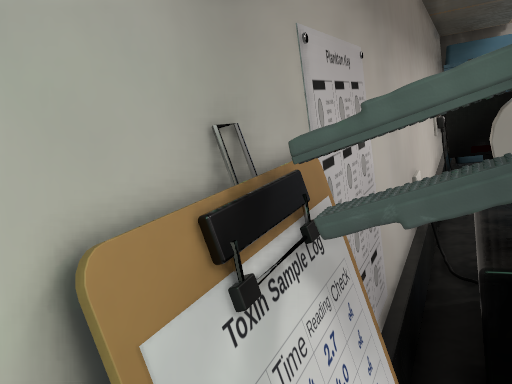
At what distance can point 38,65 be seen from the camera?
13.1 centimetres

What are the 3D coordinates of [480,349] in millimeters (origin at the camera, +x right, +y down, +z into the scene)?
(293, 206, 622)

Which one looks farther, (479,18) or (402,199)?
(479,18)

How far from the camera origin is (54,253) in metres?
0.13

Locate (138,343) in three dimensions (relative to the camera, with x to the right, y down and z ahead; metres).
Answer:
(-0.033, 0.043, 0.135)

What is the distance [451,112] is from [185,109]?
182.0 cm

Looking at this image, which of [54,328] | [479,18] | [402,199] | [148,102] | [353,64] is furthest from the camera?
[479,18]

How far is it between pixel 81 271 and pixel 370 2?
0.61 metres

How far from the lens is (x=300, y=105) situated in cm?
33.6

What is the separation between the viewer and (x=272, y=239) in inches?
9.02

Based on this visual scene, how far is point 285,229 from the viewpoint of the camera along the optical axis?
24.6 cm

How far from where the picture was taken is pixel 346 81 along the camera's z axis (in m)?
0.46

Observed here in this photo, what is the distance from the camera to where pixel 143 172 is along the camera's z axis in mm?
170

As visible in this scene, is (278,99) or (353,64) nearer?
(278,99)

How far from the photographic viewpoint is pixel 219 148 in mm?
216

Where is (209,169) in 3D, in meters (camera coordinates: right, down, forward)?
(-0.021, -0.010, 0.213)

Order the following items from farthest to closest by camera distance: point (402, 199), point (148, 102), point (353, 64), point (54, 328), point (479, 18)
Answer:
1. point (479, 18)
2. point (353, 64)
3. point (402, 199)
4. point (148, 102)
5. point (54, 328)

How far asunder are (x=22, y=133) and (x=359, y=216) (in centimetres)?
13.5

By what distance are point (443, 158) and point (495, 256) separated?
4.625 ft

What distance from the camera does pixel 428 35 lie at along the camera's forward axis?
67.24 inches

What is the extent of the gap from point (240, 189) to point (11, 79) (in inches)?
4.40

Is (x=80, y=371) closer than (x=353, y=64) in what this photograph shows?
Yes

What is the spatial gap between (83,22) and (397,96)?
11.8 cm
